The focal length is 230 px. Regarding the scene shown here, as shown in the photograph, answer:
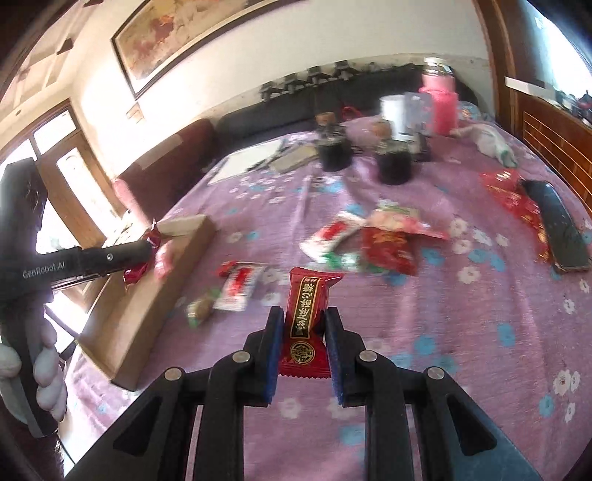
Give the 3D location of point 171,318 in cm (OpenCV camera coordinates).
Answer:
(-17.7, 8.6, 26.3)

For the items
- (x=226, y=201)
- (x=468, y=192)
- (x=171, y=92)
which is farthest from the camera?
(x=171, y=92)

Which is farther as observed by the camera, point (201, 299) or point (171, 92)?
point (171, 92)

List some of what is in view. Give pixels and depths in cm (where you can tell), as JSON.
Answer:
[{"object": "flowered cloth", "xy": [463, 315], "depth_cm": 15.5}, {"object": "pink bottle", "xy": [439, 100], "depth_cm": 32.8}, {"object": "dark phone", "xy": [562, 229]}, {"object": "like red packet", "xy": [309, 292], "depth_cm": 12.2}]

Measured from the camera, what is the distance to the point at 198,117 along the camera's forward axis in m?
1.630

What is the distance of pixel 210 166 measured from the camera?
1555mm

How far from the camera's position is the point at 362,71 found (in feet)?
3.644

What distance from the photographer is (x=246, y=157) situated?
0.613 metres

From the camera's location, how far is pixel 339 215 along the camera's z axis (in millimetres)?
292

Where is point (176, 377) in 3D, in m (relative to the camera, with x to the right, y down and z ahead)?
(-0.044, 0.043, 0.063)

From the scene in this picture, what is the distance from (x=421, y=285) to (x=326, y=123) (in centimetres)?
37.9

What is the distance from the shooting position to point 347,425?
0.425ft

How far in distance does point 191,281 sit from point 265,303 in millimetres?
138

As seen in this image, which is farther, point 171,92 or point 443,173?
point 171,92

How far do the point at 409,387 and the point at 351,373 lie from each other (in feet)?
0.071

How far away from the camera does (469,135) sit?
0.303 m

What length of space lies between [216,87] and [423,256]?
2.000 metres

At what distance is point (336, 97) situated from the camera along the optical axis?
1156mm
